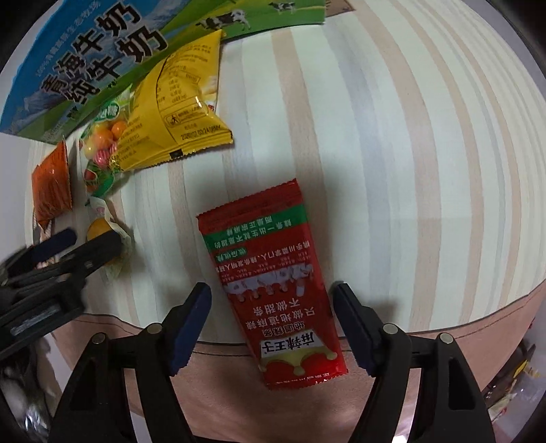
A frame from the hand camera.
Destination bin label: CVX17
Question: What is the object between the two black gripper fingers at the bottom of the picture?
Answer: It is a red rectangular packet with a green band near its top.

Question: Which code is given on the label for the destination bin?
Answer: The destination bin's label gives the code CVX17.

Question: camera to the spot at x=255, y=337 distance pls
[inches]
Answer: ~4.6 inches

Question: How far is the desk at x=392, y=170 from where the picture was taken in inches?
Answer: ~3.6 inches

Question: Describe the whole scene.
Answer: A round-looking, wood-patterned surface with pale and brown stripes fills most of the view, and a red packet lies on it between two black gripper fingers. Several other small packets, including a yellow one, are grouped towards the upper left, next to part of a blue and green printed item at the top. Another dark gripper reaches in from the left edge.

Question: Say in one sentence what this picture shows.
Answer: A black gripper is positioned around a red packet on a striped, wood-look surface, with other small colourful packets nearby.

